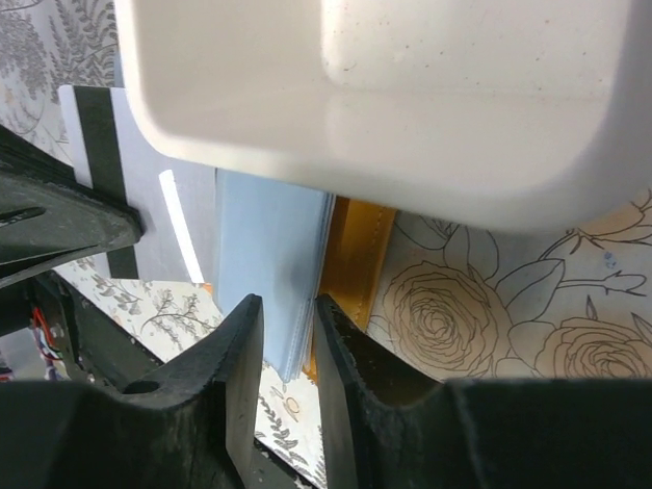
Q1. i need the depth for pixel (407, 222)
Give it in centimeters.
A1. The depth is 13.5 cm.

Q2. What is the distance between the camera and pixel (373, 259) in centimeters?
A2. It's roughly 13.8 cm from the lens.

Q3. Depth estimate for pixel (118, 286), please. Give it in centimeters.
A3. 29.2 cm, roughly.

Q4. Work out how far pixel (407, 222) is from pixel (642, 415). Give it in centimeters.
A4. Somewhere around 10.3 cm.

